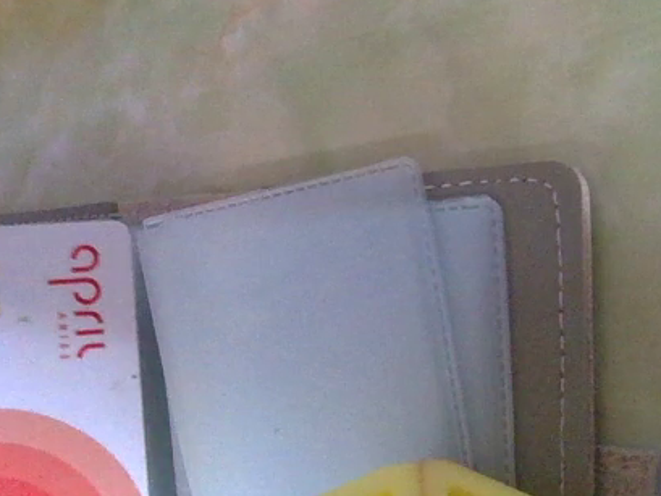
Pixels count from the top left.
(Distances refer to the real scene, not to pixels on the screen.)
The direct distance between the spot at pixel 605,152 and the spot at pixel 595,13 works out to 0.020 meters.
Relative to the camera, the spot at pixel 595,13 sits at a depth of 0.087 meters.
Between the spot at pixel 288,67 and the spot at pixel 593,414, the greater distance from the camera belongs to the spot at pixel 288,67.
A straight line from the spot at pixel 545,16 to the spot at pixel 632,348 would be 0.050 meters long.
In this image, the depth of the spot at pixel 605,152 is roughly 0.086 meters.
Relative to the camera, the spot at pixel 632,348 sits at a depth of 0.083 meters.
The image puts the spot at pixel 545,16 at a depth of 0.091 meters.
